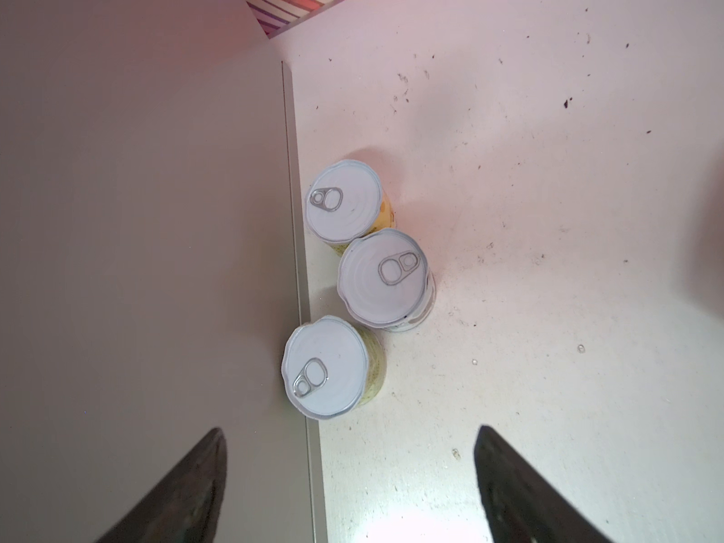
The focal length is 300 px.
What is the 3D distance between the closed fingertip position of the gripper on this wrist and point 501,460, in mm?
45

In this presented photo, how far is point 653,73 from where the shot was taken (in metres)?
0.28

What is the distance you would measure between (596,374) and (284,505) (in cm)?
25.4

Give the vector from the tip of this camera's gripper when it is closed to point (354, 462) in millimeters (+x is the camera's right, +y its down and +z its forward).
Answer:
(-1, 111, 181)

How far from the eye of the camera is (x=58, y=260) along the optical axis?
122 millimetres

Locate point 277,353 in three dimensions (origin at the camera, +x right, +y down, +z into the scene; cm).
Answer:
(-7.4, 6.7, 26.1)

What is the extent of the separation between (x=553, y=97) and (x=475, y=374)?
25.2 cm

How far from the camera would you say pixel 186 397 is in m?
0.17

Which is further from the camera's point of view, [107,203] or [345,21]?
[345,21]

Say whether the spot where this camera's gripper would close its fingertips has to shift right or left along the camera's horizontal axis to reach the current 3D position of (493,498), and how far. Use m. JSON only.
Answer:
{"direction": "right", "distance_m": 0.042}

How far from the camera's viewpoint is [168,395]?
0.16 meters

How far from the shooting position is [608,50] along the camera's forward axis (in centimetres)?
29.0

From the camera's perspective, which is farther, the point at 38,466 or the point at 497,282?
the point at 497,282

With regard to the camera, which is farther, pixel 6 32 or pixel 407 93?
pixel 407 93

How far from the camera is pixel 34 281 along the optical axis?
113 mm

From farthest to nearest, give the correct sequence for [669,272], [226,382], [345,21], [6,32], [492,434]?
[345,21] → [669,272] → [226,382] → [6,32] → [492,434]

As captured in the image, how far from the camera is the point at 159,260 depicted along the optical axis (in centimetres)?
16.9

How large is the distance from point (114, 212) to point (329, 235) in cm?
15.3

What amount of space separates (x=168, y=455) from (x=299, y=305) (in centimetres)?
17.0

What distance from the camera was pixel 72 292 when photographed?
0.410 feet

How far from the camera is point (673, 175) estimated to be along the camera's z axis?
0.832 feet

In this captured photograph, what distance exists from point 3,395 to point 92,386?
28 mm

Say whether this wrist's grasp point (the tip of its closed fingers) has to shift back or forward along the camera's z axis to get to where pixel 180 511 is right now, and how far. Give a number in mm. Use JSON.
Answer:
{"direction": "back", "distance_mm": 28}

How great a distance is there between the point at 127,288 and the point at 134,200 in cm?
4.6

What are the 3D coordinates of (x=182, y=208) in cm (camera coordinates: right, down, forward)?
(-11.7, -3.9, 19.2)

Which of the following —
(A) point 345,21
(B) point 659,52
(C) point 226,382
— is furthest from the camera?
(A) point 345,21

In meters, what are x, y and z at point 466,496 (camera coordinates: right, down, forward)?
(0.081, 0.166, 0.245)
